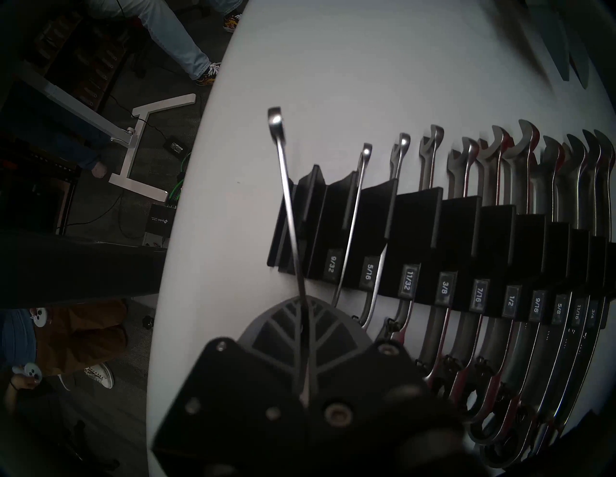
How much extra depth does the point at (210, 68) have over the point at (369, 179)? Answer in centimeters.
That's about 101.2 cm.

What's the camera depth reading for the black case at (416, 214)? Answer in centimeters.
Its depth is about 10.7 cm.

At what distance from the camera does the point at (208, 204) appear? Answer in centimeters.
Roughly 15.4 cm from the viewpoint.

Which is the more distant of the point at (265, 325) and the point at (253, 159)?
It's the point at (253, 159).

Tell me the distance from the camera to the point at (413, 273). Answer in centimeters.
Its depth is about 10.9 cm.

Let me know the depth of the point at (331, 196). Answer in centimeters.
Looks like 12.8 cm.

